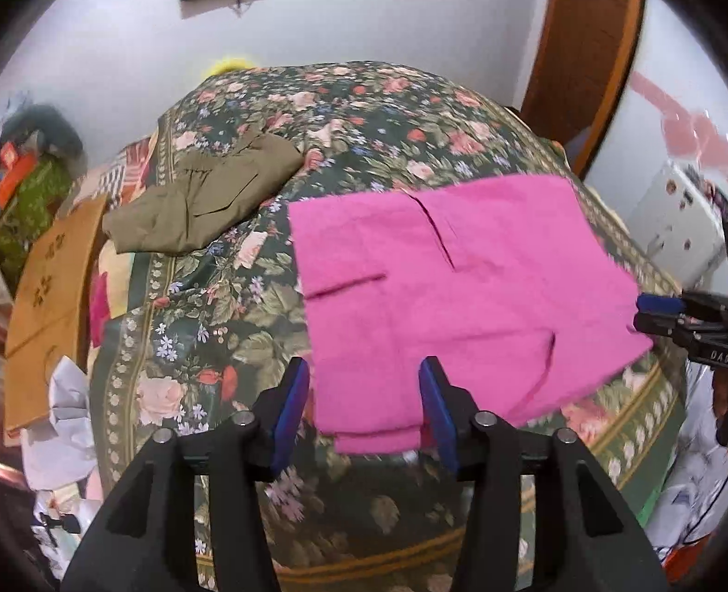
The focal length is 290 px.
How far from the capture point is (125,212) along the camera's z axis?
0.321 meters

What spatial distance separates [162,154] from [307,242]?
1.612 ft

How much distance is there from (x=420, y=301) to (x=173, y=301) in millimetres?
271

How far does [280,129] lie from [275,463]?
54.6 centimetres

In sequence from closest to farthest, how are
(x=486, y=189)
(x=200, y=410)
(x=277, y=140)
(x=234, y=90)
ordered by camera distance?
1. (x=200, y=410)
2. (x=486, y=189)
3. (x=277, y=140)
4. (x=234, y=90)

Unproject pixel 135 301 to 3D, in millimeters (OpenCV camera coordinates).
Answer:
(-266, 8, 253)

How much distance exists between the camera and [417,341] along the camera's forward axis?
0.145 m

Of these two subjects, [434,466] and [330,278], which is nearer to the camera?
[434,466]

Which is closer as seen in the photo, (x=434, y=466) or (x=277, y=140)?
(x=434, y=466)

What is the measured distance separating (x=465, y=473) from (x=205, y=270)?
0.339 meters

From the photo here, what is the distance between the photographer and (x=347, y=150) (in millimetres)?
299

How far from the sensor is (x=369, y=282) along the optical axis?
167 millimetres

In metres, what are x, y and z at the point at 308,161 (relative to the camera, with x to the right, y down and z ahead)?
(-0.066, -0.159, 0.309)

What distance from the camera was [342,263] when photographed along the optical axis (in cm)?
17.3

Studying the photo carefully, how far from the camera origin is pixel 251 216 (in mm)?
345

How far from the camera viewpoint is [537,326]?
159 millimetres

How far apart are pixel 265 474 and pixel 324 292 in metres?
0.112

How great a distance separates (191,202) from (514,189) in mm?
441

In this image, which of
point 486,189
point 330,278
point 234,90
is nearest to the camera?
point 330,278

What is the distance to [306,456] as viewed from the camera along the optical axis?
0.125 metres

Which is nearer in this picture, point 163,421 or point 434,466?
point 434,466

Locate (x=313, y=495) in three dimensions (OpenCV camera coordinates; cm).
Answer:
(-2.4, 9.6, 11.1)

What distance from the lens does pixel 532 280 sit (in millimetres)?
192
